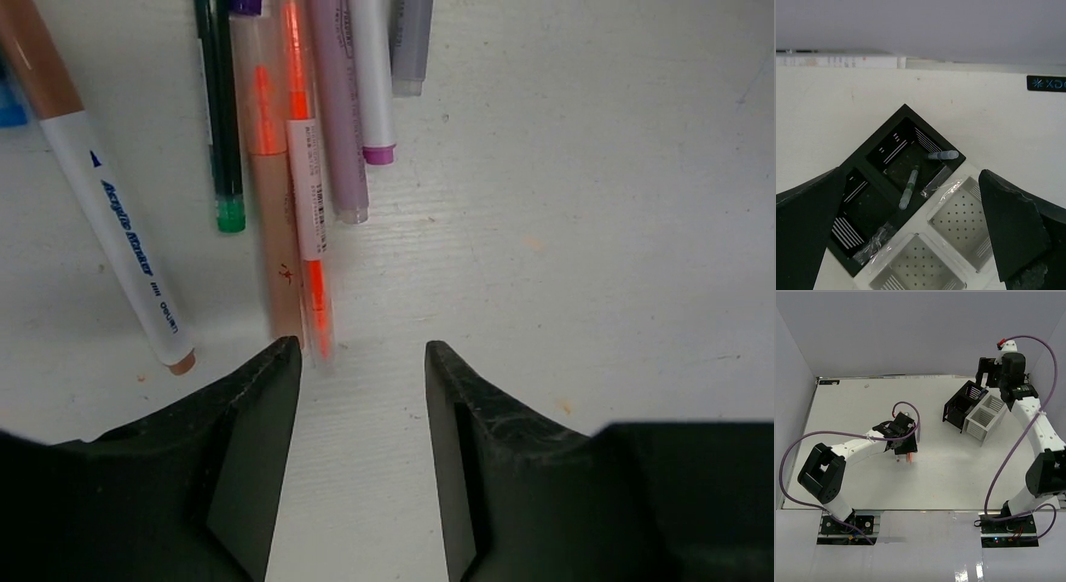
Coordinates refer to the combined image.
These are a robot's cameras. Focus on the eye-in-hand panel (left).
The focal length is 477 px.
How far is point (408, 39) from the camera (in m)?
0.151
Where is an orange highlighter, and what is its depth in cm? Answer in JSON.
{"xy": [308, 230], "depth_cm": 16.8}
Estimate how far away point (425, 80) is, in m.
0.166
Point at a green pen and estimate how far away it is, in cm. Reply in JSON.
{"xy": [220, 121], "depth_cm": 14.6}
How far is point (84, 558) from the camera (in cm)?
4.9
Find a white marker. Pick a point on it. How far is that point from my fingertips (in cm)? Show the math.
Where the fingertips would meet: pixel (360, 349), depth ≈ 14.9 cm
White marker: pixel (116, 230), depth ≈ 15.2 cm
Ahead = object depth − fingertip depth = 15.2 − 14.9 = 0.3 cm
Right of the fingertips ≈ -7.9 cm
Down from the fingertips ≈ -3.8 cm
Straight-line distance = √(ahead² + right² + down²) = √(0.3² + (-7.9)² + (-3.8)²) = 8.8 cm
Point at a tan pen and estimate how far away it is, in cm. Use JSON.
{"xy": [273, 219], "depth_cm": 16.3}
